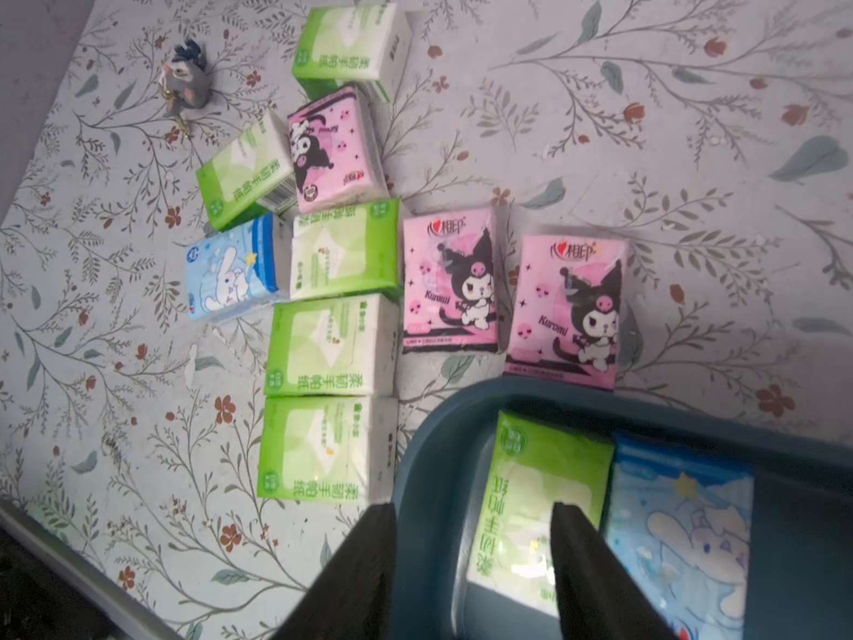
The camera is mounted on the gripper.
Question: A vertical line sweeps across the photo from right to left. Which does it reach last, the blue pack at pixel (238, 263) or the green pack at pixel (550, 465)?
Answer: the blue pack

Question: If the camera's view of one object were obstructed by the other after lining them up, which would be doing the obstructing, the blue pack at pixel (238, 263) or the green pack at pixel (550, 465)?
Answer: the green pack

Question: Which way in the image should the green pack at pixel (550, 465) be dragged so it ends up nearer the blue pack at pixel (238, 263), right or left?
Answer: left

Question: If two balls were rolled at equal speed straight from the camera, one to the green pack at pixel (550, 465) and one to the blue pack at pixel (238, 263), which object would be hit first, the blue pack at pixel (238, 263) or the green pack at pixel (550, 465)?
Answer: the green pack

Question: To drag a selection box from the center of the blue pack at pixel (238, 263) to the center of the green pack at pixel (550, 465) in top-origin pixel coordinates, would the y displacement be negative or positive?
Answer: positive

